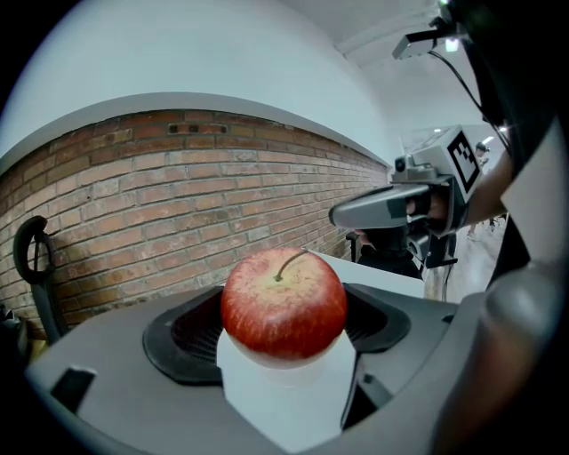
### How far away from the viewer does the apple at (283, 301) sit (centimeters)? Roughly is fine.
5 cm

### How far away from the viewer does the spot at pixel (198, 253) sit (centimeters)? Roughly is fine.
43 cm

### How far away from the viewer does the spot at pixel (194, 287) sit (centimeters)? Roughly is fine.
42 cm

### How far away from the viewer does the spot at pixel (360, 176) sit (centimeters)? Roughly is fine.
128 cm

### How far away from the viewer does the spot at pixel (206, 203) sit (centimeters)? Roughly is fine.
44 cm

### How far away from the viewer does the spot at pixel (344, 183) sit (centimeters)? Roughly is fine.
104 cm

